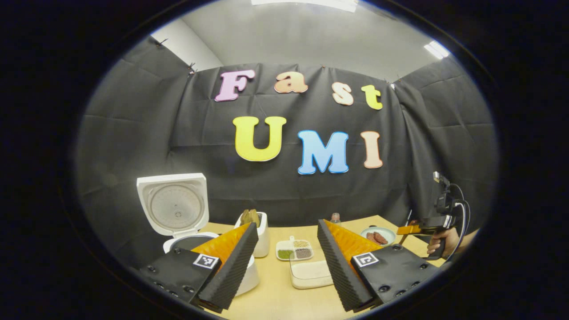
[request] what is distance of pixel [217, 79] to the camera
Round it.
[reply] about 91 cm
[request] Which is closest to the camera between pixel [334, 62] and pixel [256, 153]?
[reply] pixel [256, 153]
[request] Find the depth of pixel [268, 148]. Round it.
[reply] about 91 cm
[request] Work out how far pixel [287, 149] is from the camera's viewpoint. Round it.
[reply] about 93 cm
